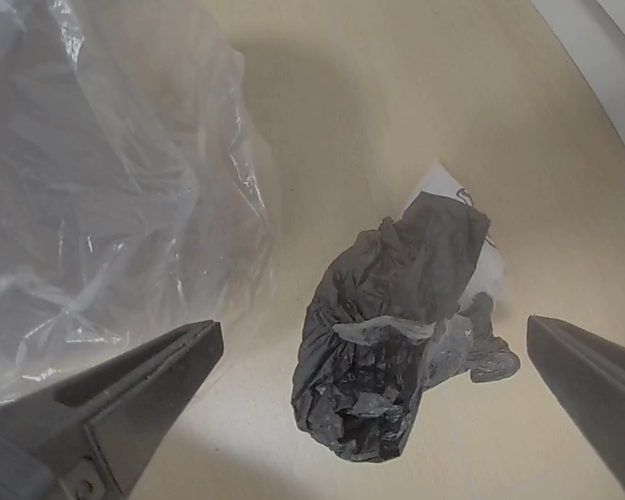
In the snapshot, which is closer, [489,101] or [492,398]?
[492,398]

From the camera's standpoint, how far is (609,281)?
0.228 m

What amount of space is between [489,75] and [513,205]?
145mm

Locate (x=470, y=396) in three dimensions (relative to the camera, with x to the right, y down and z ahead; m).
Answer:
(0.115, 0.118, 0.238)

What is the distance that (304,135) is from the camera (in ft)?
0.982

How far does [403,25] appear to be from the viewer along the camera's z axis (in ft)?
1.006

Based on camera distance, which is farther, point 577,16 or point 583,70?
point 583,70

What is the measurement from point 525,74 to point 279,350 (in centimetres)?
35.9

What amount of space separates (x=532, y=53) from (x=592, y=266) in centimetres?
24.1

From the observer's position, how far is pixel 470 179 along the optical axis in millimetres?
266

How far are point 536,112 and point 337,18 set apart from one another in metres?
0.248

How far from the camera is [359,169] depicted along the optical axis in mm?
284

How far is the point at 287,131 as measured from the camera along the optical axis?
30.3 centimetres

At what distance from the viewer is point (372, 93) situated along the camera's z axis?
296mm

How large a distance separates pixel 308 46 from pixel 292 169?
149 millimetres

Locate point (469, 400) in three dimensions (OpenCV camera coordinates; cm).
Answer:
(11.4, 12.1, 23.7)

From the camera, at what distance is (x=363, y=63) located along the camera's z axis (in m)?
0.304

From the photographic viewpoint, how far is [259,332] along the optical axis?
0.900 ft

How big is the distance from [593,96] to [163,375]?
422 mm

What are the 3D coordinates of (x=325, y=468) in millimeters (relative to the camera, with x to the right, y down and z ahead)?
(5, 170, 247)

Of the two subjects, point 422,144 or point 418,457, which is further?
point 422,144
